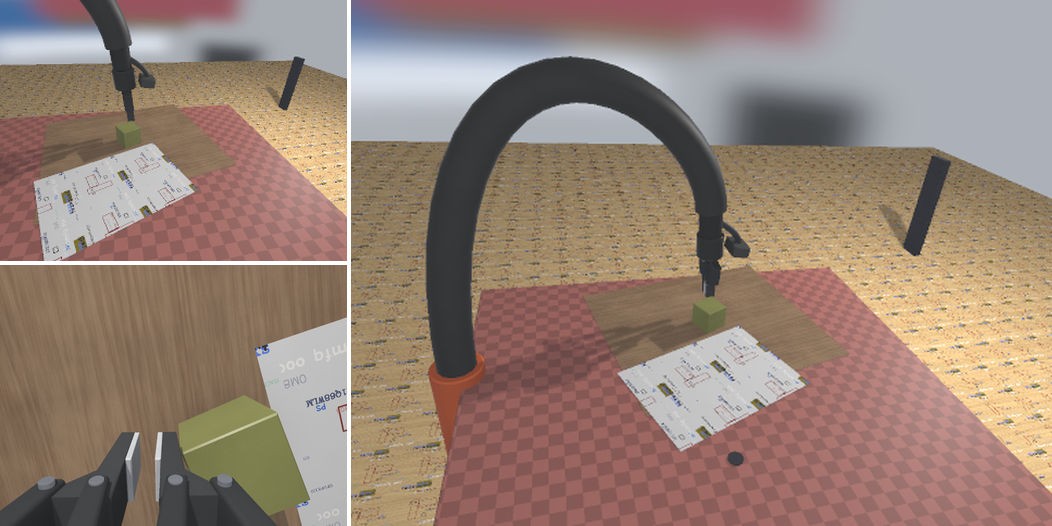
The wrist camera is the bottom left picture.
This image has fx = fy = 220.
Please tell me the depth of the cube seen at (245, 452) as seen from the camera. Somewhere near 108 mm.
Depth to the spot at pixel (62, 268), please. Estimated at 140 mm.
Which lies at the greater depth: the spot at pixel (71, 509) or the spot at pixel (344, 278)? Looks like the spot at pixel (344, 278).
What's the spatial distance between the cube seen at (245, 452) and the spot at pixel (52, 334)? ~142 mm
